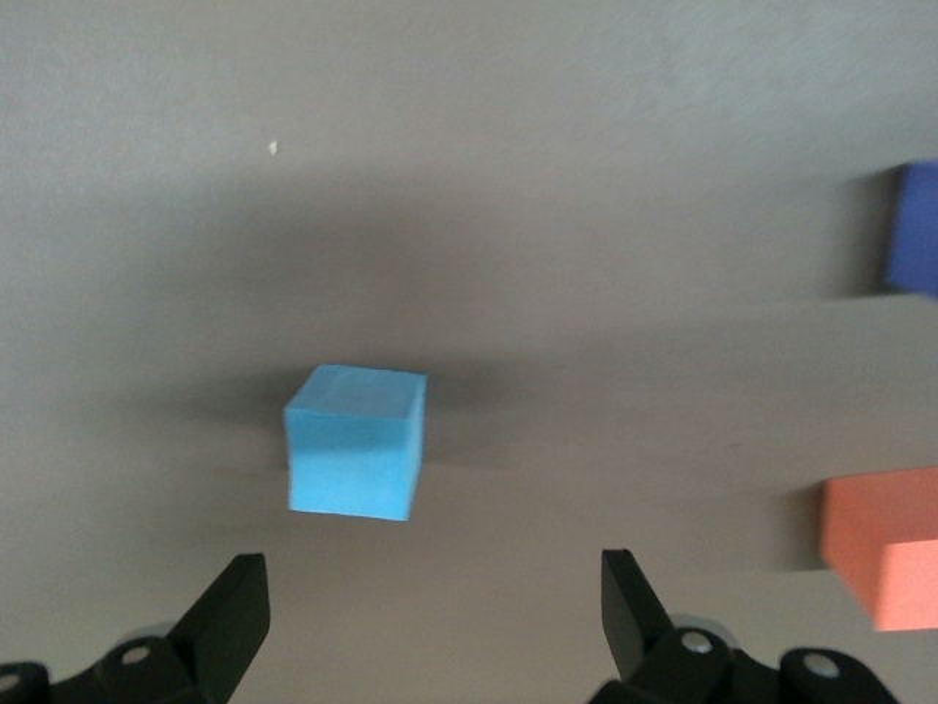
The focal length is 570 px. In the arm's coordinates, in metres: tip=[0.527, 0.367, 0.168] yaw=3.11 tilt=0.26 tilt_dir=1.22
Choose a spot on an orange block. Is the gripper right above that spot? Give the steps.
Orange block: pixel (881, 517)
Going straight down, the gripper lands at: (474, 355)
Error right in the picture ≈ 0.222 m
Error up in the picture ≈ -0.077 m
Picture right, in the arm's axes = (cos(yaw), sin(yaw)) = (cos(3.11), sin(3.11)) = (-1.000, 0.032)
Picture up, in the arm's axes = (-sin(yaw), cos(yaw)) = (-0.032, -1.000)
Move = error right * picture right + error up * picture up = 0.222 * (-1.000, 0.032) + (-0.077) * (-0.032, -1.000) = (-0.220, 0.084) m
Target = tip + move = (0.527, 0.367) + (-0.220, 0.084) = (0.307, 0.451) m
Distance to move = sqrt((-0.220)^2 + 0.084^2) = 0.235 m
Lined up (within 0.02 m)? 0.235 >= 0.02, so no
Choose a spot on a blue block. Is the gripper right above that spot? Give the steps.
Blue block: pixel (353, 418)
Going straight down, the gripper lands at: (474, 355)
Error right in the picture ≈ -0.051 m
Error up in the picture ≈ -0.007 m
Picture right, in the arm's axes = (cos(yaw), sin(yaw)) = (cos(3.11), sin(3.11)) = (-1.000, 0.032)
Picture up, in the arm's axes = (-sin(yaw), cos(yaw)) = (-0.032, -1.000)
Move = error right * picture right + error up * picture up = -0.051 * (-1.000, 0.032) + (-0.007) * (-0.032, -1.000) = (0.051, 0.005) m
Target = tip + move = (0.527, 0.367) + (0.051, 0.005) = (0.578, 0.372) m
Distance to move = sqrt(0.051^2 + 0.005^2) = 0.051 m
Lined up (within 0.02 m)? 0.051 >= 0.02, so no
